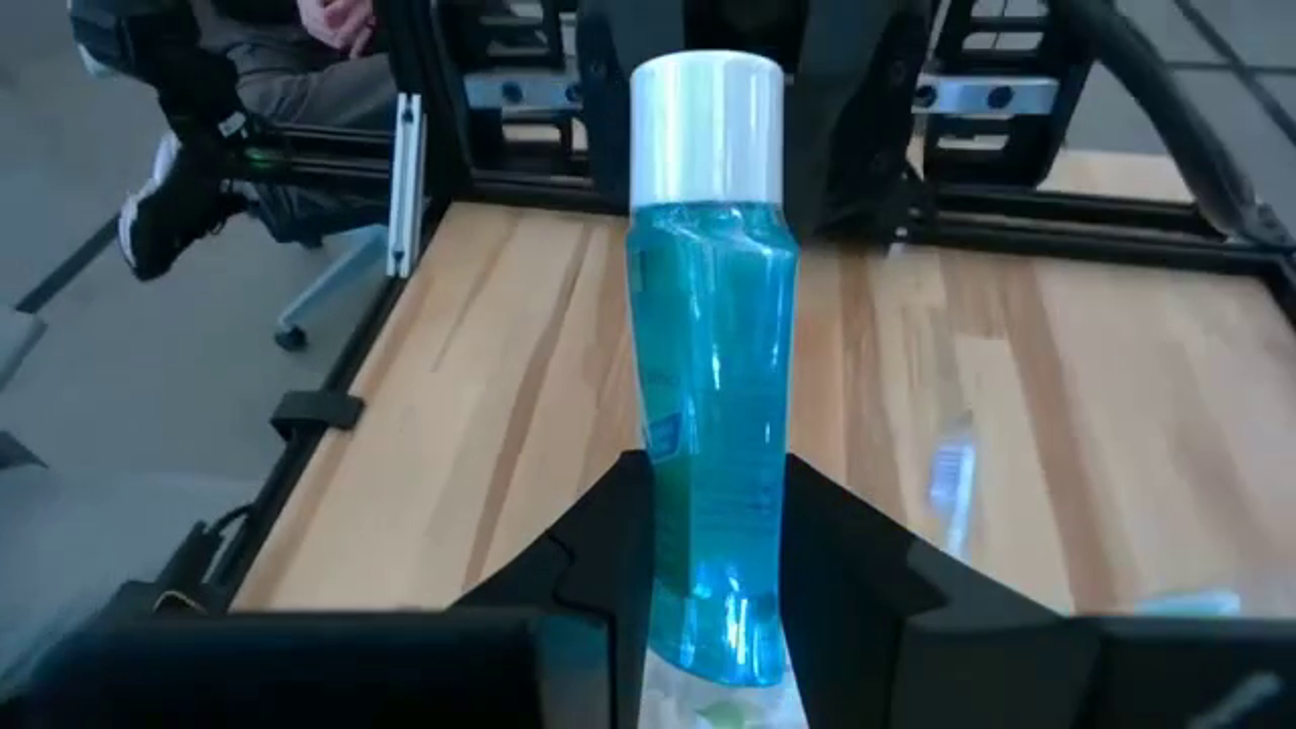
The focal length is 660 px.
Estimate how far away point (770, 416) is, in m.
0.089
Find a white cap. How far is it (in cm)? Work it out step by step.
Position in the image: (703, 92)
Opposite edges: (632, 129), (782, 129)
Size in pixels = 782 - 632 = 150 px
Actual size ≈ 2.2 cm
Depth = focal length × actual size / size in pixels = 660 × 2.2 / 150 = 9.7 cm
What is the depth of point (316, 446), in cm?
45.1
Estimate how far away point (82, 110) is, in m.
2.244
